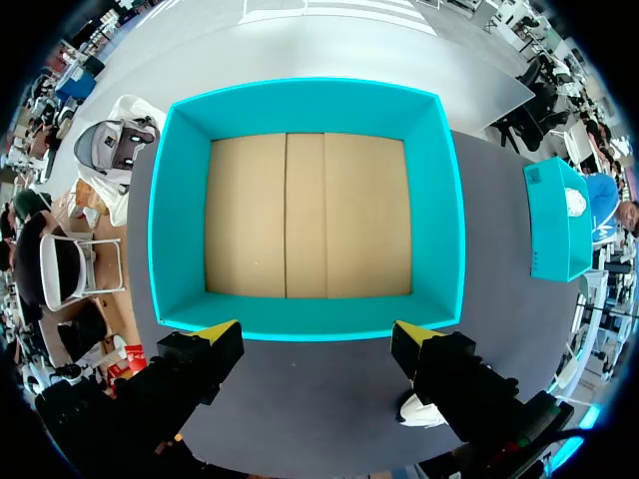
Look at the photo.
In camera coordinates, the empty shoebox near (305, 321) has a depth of 23.2 cm.
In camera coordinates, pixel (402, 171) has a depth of 33.2 cm.
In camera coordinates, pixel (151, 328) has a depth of 33.5 cm.
